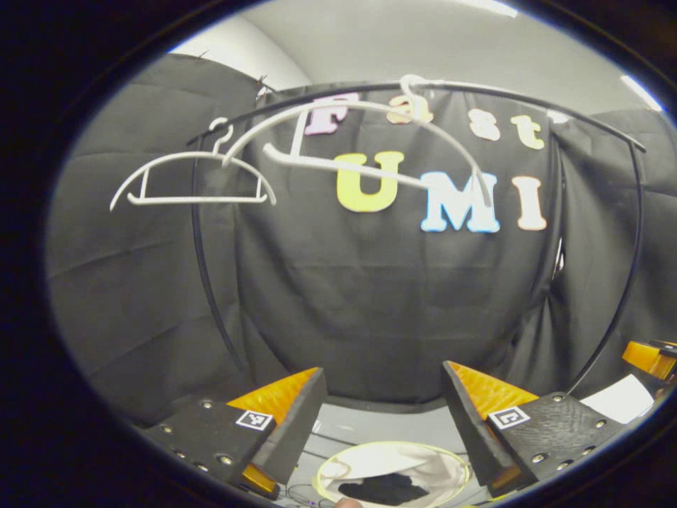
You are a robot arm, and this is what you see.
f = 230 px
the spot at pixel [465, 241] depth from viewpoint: 84 cm
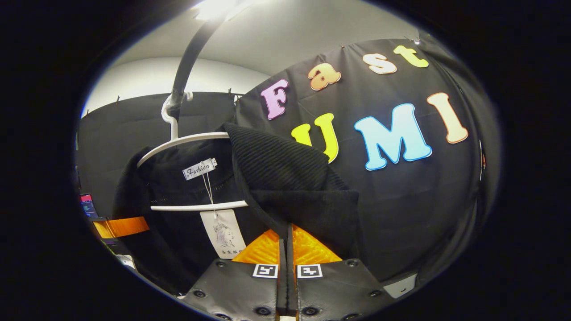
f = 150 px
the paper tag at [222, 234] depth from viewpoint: 15 cm
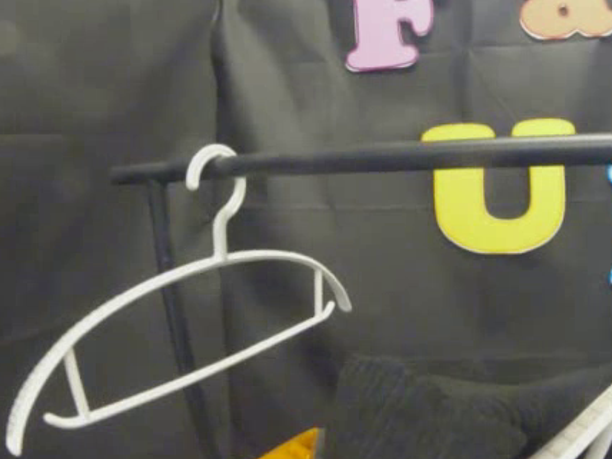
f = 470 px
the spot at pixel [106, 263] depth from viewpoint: 82 cm
